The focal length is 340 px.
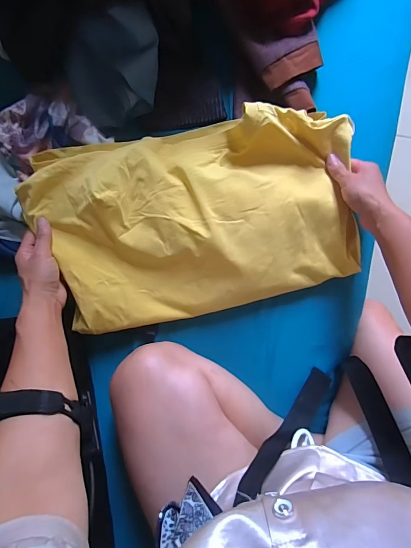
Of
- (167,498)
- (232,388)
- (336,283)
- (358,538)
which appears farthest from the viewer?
(336,283)

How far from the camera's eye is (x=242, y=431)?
1.398ft

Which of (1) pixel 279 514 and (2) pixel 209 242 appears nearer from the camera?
(1) pixel 279 514

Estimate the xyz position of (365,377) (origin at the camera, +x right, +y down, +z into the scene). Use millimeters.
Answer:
(219, 141, 459)

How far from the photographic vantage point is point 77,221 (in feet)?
1.448

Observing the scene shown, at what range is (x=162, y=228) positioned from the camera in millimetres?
446

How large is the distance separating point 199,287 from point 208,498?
0.245 m

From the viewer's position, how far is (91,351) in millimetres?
485

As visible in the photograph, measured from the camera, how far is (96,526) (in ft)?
1.616

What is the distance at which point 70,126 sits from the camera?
1.467ft

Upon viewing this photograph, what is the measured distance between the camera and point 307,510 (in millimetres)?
202

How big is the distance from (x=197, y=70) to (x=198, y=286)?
31.1 cm

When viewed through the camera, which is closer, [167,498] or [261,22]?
[167,498]

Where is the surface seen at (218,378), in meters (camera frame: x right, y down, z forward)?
(0.017, 0.135, 0.435)

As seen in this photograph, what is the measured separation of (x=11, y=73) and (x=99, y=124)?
0.487 ft

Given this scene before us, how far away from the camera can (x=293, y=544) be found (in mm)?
187

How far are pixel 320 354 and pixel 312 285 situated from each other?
0.370 ft

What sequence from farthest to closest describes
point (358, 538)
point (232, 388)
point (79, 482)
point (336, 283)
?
point (336, 283), point (232, 388), point (79, 482), point (358, 538)

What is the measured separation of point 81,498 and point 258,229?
35.0 centimetres

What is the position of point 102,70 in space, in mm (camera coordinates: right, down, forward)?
(-140, -275, 455)

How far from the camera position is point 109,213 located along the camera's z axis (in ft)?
1.387

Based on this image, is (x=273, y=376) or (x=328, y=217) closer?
(x=328, y=217)

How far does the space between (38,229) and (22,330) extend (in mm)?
135
